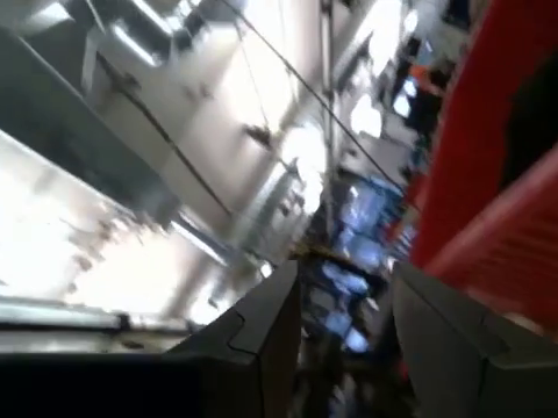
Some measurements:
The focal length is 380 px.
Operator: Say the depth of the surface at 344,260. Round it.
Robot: From the viewpoint of this photo, the surface at 344,260 is 154 centimeters away.
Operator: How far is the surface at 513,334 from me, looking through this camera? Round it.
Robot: The surface at 513,334 appears at a camera distance of 6 centimeters.
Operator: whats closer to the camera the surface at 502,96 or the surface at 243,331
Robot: Weighing the surface at 502,96 against the surface at 243,331 for camera distance, the nearer is the surface at 243,331.
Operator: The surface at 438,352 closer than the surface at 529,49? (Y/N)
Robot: Y
